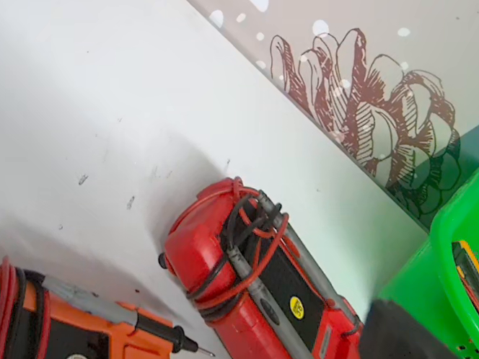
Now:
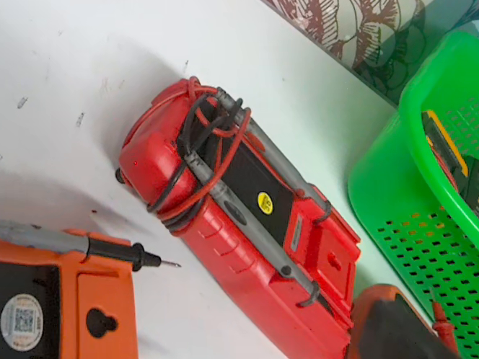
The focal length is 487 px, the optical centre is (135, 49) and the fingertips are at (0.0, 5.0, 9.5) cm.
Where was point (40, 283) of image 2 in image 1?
[93, 348]
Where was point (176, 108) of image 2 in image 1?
[221, 204]
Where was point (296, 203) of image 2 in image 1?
[326, 313]
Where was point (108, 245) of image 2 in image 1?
[153, 323]
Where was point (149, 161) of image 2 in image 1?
[194, 250]
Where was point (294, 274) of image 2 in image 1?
out of view
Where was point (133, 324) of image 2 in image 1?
out of view
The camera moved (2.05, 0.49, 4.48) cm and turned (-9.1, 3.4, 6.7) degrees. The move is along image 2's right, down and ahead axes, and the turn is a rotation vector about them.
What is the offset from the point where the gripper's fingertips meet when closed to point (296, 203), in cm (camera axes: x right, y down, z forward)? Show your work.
In image 1: (326, 313)
Lens distortion: small
Corrected for the turn = (326, 313) rotated by (9.1, -3.4, -6.7) degrees = (305, 196)
Shift in x = 305 − 296 = 9 px, too small to triangulate
Estimated depth ≈ 31.5 cm
Right of the camera ≈ 10.5 cm
Down from the camera ≈ 9.4 cm
Offset = (right, down, depth) − fingertips = (10.5, 9.4, 31.5) − (0.0, 5.0, 9.5) = (10.5, 4.4, 22.0) cm
Is that point where the fingertips would close? no
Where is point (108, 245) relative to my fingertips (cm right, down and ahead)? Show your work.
In image 1: (153, 323)
Lens distortion: small
Corrected for the turn = (153, 323) rotated by (9.1, -3.4, -6.7) degrees = (149, 227)
Shift in x = 149 − 108 = 41 px
Pixels from centre = 149 − 135 = 14 px
Depth = (focal length × move right − pixels from centre × move ahead) ÷ shift = (487 × 2.05 − 14 × 4.48) ÷ 41 = (998.35 − 62.72) ÷ 41 = 935.63 ÷ 41 = 22.8 cm
Right of the camera ≈ -1.2 cm
Down from the camera ≈ 8.6 cm
Offset = (right, down, depth) − fingertips = (-1.2, 8.6, 22.8) − (0.0, 5.0, 9.5) = (-1.2, 3.6, 13.3) cm
Is that point where the fingertips would close? no
